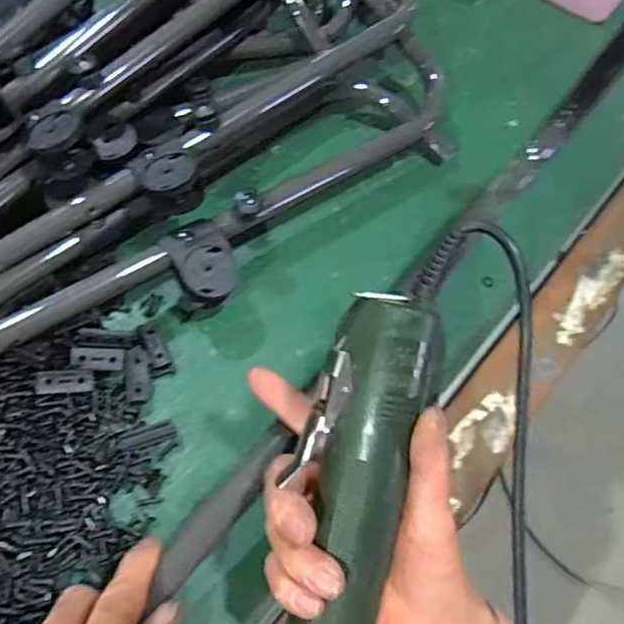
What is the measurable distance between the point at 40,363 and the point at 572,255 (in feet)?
1.357

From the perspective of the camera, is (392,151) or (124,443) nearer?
(124,443)

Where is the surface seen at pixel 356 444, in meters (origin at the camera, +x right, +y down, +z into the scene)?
(0.019, 0.060, 0.280)

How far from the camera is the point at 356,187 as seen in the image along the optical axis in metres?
0.514

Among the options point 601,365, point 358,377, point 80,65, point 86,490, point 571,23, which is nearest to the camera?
point 358,377

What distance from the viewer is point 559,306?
0.467 metres

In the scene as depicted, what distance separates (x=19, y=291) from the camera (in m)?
0.393

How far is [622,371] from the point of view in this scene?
4.798 feet

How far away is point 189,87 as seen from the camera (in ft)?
1.579

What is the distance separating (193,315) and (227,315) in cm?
2.5

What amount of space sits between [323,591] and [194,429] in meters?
0.152

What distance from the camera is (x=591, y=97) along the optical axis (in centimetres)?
40.1

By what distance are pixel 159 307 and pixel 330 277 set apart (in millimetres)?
133

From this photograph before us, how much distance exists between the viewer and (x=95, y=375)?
0.388 m

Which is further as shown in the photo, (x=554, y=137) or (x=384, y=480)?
(x=554, y=137)

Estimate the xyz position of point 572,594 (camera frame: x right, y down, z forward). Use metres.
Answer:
(0.494, 0.540, 1.218)

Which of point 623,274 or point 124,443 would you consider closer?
point 124,443

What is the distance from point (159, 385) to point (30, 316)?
9.5 cm

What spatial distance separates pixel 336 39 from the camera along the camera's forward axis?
0.554 meters

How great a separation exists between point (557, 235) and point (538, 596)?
0.972 m

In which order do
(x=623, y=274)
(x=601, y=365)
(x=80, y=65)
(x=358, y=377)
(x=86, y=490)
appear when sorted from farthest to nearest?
(x=601, y=365), (x=623, y=274), (x=80, y=65), (x=86, y=490), (x=358, y=377)

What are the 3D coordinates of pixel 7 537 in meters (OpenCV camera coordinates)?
(-0.175, 0.129, 0.334)

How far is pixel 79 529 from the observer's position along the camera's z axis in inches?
13.50
